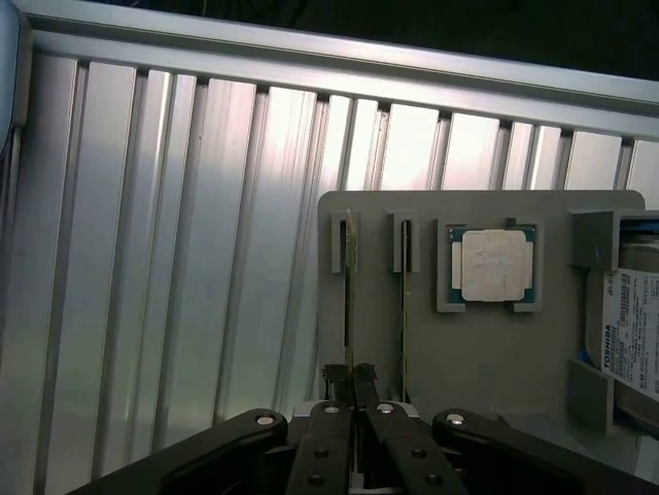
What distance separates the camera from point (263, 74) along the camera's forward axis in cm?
26.3

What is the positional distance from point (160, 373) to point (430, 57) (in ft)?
0.91

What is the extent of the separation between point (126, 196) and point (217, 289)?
8.8cm

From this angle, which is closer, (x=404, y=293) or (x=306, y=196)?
(x=404, y=293)

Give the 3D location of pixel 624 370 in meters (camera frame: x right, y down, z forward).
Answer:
(0.161, 0.064, 0.217)

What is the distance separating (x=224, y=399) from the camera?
275mm

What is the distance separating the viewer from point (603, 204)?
25.6 cm

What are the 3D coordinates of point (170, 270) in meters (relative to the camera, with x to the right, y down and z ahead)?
(-0.106, 0.012, 0.271)

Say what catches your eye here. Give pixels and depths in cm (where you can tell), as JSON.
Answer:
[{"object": "table", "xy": [154, 259], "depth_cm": 27.1}, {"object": "grey holder", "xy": [506, 360], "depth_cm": 26.0}, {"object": "ram", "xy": [349, 299]}]

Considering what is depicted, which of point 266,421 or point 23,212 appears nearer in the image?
point 266,421

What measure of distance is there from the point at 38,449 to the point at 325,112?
30.6 centimetres

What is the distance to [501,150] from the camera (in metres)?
0.27

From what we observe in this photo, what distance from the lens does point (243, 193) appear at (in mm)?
270

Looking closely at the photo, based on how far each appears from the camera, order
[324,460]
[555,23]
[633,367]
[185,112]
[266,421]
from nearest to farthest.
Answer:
1. [324,460]
2. [266,421]
3. [633,367]
4. [185,112]
5. [555,23]

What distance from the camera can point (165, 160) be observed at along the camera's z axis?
268mm

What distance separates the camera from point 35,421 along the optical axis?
0.28 metres

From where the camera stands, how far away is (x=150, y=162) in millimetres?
268

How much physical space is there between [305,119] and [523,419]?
238 millimetres
